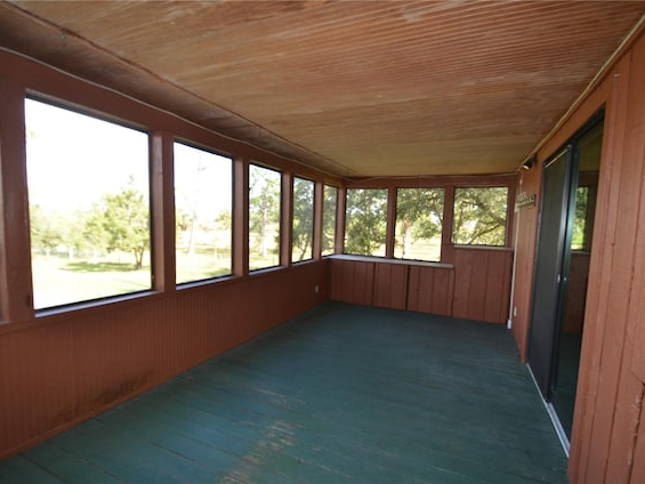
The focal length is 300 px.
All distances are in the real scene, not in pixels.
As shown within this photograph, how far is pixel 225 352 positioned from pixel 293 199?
7.77 feet

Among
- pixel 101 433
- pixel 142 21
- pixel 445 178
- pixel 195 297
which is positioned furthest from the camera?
pixel 445 178

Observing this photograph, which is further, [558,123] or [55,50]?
[558,123]

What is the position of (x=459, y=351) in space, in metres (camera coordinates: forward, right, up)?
(3.72, 1.69, -1.35)

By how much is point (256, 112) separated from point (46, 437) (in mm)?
2817

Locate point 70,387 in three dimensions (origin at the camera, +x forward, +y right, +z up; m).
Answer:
(2.12, -1.77, -1.02)

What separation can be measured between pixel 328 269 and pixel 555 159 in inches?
156

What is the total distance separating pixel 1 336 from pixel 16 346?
108 mm

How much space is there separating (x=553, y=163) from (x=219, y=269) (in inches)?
143

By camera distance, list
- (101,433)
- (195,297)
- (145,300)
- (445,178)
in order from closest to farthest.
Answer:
(101,433) < (145,300) < (195,297) < (445,178)

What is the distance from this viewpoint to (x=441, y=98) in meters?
2.23

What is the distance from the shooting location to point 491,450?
203 centimetres

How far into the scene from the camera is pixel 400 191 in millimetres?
5829

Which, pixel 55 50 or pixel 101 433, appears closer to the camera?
pixel 55 50

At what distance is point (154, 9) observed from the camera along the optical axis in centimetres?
134

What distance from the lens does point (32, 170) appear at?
196 centimetres

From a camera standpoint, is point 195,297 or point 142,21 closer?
point 142,21

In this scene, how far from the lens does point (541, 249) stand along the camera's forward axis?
3.06 metres

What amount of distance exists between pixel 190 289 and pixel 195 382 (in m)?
0.87

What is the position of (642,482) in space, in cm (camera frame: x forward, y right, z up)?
(115, 123, -92)

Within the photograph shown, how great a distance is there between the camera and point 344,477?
1792 mm

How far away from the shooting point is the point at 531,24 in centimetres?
137

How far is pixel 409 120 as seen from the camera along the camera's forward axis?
8.88 ft
